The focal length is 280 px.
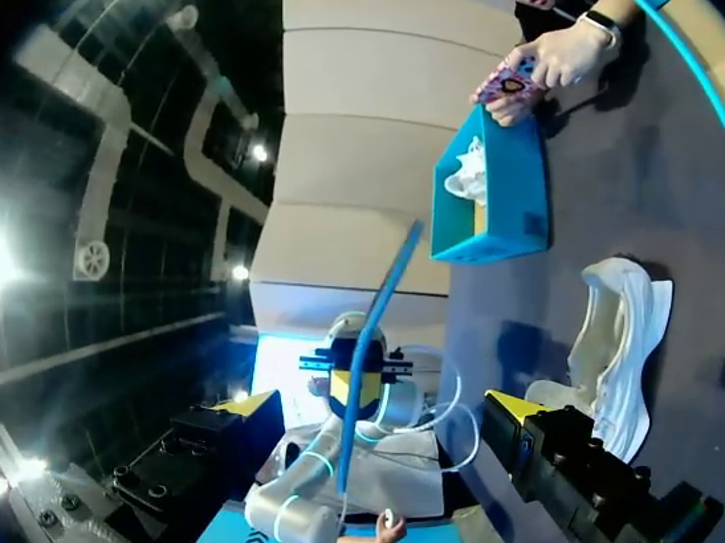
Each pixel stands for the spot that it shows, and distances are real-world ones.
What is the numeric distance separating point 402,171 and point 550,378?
6.772 feet

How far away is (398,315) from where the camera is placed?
1994 mm

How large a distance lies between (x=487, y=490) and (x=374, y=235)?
185.3 centimetres

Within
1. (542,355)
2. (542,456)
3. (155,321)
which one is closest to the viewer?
(542,456)

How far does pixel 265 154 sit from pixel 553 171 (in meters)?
5.677

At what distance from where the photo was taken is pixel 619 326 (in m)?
0.228

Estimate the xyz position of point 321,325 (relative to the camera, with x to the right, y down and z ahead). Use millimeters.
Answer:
(-314, 403, 2077)

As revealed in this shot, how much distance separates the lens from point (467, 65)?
1.630m

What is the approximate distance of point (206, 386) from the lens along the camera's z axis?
4963mm

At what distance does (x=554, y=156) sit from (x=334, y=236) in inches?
70.35

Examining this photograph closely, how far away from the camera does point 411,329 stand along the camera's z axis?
203.6 centimetres

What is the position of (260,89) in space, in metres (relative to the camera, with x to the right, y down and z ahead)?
(-1.982, -3.478, 4.226)

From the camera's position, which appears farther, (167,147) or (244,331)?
(244,331)

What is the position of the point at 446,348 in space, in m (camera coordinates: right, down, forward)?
(0.310, 0.287, 0.978)

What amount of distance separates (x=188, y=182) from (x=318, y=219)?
3.527 meters

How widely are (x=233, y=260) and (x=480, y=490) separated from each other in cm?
583.7

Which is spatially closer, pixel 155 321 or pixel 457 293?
pixel 457 293

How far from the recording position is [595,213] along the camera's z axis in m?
0.312

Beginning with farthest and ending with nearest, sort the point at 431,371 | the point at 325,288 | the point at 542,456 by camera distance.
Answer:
1. the point at 431,371
2. the point at 325,288
3. the point at 542,456

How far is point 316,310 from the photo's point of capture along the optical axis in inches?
79.44

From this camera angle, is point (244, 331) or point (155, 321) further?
point (244, 331)

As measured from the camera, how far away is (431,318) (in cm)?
199.1

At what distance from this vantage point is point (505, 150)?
1.461 feet
